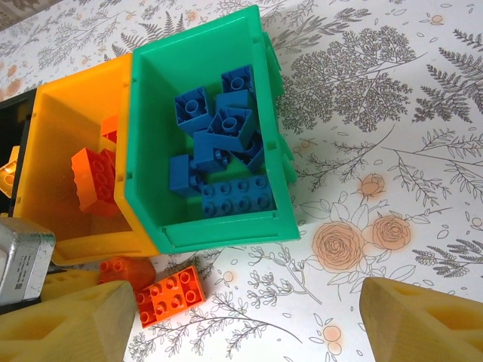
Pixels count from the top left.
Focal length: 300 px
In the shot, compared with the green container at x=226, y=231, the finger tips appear lower.
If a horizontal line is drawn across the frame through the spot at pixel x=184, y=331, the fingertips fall above it.
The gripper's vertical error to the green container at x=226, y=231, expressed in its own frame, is 6.0 cm down.
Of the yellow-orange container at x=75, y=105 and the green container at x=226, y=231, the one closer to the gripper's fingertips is the green container.
